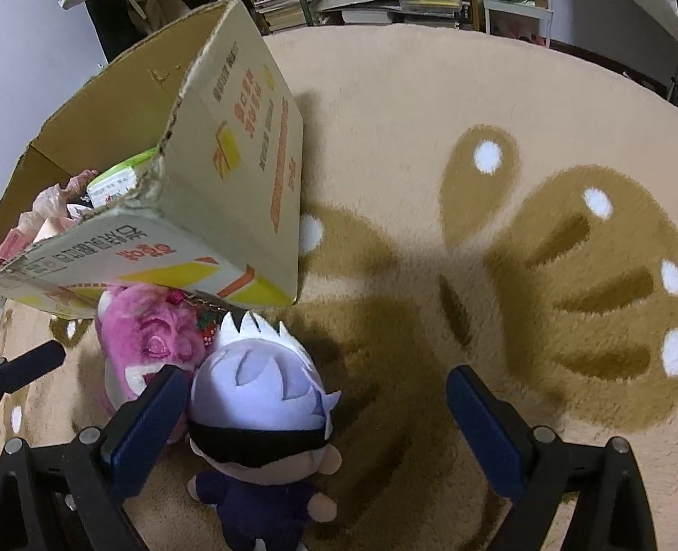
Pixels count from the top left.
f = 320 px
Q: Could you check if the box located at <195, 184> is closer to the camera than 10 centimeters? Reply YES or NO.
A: YES
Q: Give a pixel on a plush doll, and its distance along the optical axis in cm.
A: <262, 430>, 10.4 centimeters
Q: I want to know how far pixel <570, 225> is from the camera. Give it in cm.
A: Looking through the camera, pixel <570, 225> is about 14.1 centimeters away.
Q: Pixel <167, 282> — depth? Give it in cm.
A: Looking through the camera, pixel <167, 282> is about 12.1 centimeters away.
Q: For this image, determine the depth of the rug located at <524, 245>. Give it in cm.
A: From the viewpoint of this photo, the rug located at <524, 245> is 14.6 centimeters away.
